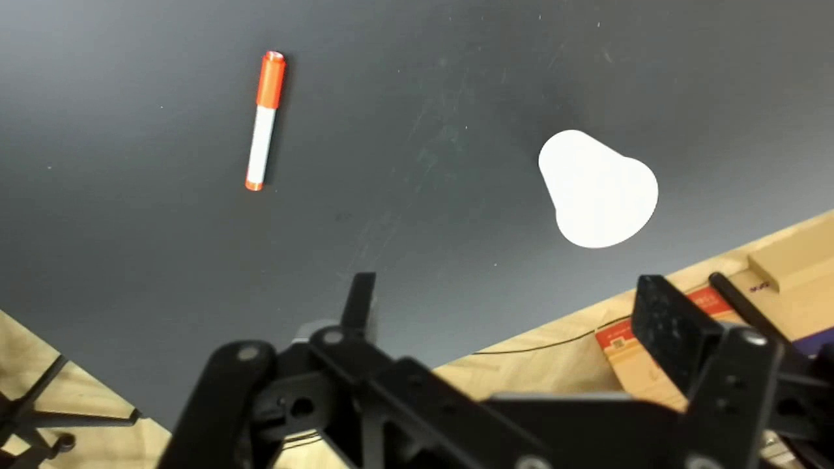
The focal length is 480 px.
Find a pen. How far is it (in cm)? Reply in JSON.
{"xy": [264, 124], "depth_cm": 45.9}
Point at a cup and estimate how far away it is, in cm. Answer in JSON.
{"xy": [599, 192], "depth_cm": 40.6}
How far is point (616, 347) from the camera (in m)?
1.594
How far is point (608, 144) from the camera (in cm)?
50.9
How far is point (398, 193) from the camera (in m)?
0.525
